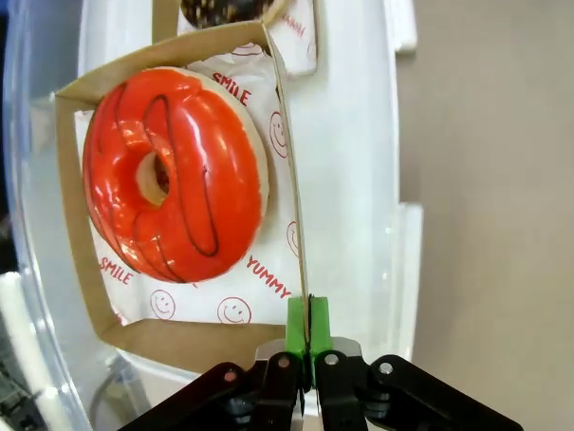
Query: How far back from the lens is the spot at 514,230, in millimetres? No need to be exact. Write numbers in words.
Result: two hundred twelve millimetres
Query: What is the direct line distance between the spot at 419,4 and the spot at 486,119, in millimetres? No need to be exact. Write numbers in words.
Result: ninety-five millimetres
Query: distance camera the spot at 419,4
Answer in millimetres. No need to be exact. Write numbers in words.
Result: two hundred three millimetres
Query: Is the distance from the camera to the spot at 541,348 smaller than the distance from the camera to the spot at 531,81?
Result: no
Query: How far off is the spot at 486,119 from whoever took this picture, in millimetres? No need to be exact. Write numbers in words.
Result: two hundred six millimetres
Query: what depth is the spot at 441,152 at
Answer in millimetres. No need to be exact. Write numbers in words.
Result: two hundred twenty-one millimetres
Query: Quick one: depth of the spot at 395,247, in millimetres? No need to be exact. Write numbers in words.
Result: two hundred twenty millimetres
